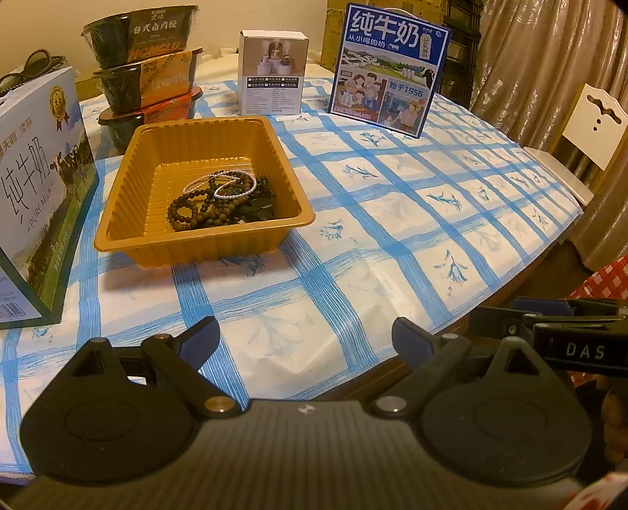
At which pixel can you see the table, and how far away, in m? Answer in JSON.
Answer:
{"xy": [393, 220], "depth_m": 0.393}

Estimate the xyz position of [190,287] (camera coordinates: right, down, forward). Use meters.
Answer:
(-0.115, 0.039, 0.278)

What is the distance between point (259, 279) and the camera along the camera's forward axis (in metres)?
0.297

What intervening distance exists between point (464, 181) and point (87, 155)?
2.222 feet

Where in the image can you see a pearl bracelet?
(236, 190)

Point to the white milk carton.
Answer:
[35, 188]

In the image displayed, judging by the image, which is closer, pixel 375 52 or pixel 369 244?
pixel 369 244

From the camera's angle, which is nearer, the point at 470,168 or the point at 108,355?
the point at 108,355

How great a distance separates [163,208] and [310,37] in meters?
1.349

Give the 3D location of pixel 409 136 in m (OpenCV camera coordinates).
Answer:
(0.249, -0.266, 0.629)

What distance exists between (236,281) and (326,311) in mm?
96

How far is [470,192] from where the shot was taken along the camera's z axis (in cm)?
48.6

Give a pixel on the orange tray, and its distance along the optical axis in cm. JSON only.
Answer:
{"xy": [130, 220], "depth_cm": 29.1}

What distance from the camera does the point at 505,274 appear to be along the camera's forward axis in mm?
352

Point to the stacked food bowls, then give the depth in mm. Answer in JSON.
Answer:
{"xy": [145, 75], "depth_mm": 360}

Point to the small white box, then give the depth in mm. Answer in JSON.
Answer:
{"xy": [273, 75], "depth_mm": 541}

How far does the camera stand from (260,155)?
0.422 meters

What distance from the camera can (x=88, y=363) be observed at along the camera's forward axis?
69 millimetres

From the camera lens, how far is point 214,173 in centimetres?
42.3

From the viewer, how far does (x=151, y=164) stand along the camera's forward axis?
0.405 m

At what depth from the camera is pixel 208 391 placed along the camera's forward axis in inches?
2.48

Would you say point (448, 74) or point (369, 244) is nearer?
point (369, 244)

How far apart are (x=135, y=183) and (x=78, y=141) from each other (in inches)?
5.13
